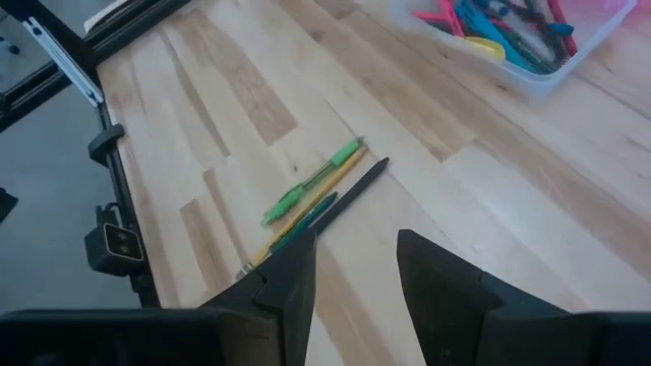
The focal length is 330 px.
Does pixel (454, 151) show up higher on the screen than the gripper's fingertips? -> Yes.
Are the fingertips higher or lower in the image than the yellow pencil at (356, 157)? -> Lower.
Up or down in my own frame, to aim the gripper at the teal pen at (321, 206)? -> Down.
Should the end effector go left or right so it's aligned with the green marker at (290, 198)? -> Left.
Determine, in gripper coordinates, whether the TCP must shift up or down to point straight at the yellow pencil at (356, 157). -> Down.
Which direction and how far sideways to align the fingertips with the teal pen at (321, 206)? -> Left 16mm.
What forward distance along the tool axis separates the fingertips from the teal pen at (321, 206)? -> Approximately 212mm.
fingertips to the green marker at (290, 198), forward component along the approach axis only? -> Approximately 226mm.
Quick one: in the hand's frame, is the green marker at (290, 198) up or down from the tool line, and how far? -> Down 80mm.
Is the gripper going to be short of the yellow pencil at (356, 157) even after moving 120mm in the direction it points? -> Yes.
